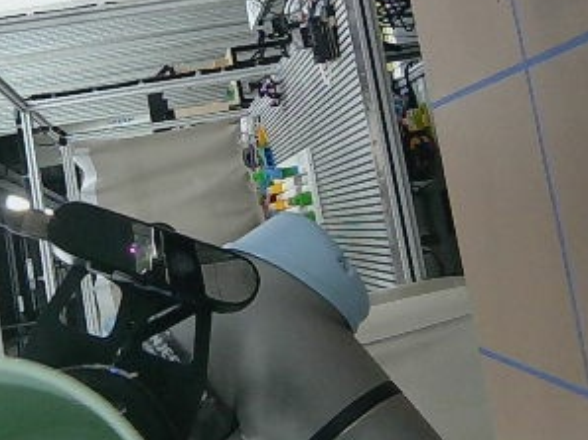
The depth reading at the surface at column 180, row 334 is 39.9 cm.
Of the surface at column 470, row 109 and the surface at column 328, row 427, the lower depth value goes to the surface at column 328, row 427.
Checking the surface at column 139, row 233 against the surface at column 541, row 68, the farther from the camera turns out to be the surface at column 541, row 68.
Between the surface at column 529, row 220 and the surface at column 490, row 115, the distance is 15.7 cm.
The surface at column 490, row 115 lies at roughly 125.8 cm from the camera.
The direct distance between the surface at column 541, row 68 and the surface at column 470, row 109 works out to 26.9 cm.
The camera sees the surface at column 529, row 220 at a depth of 120.2 cm.
